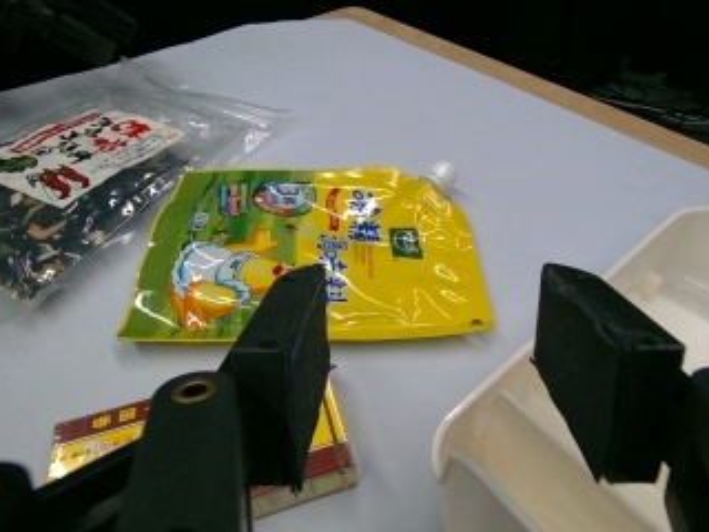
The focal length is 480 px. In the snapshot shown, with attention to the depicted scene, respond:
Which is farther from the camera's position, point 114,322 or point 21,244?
point 21,244

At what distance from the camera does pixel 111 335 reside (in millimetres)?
280

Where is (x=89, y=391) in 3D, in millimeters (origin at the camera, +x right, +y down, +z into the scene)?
(-135, 64, 256)

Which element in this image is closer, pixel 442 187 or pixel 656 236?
pixel 656 236

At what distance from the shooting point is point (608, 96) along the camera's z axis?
179.0cm

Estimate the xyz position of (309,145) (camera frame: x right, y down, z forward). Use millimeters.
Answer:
(-37, -102, 409)

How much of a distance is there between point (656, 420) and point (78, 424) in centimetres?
22.8

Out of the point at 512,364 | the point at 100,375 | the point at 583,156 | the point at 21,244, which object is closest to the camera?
the point at 512,364

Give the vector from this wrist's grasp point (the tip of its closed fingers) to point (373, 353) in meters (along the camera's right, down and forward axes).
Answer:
(-0.007, 0.039, 0.150)

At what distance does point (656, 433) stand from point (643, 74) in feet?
7.637

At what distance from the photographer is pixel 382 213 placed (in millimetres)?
325

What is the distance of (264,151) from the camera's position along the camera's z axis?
40.4cm

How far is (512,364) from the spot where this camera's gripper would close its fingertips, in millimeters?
96

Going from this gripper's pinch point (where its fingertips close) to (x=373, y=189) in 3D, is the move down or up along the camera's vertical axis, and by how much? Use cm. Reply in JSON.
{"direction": "up", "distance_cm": 6.3}

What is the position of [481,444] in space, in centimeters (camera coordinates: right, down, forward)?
(5.2, 7.3, 19.3)

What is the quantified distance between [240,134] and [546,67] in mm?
1450

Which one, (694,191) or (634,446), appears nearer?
(634,446)

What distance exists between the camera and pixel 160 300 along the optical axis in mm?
277

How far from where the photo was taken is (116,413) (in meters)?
0.221

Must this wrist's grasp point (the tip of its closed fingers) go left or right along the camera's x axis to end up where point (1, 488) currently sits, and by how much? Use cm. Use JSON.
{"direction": "left", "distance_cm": 5.8}

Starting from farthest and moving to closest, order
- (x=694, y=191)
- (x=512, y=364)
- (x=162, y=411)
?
(x=694, y=191) → (x=512, y=364) → (x=162, y=411)

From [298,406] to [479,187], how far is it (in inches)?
12.29

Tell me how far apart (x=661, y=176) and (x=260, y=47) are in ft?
1.432

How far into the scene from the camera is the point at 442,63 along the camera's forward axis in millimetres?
513

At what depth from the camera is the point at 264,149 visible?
0.407 m

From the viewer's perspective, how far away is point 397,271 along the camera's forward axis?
28.5 centimetres

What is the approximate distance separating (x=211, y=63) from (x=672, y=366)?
1.823 feet
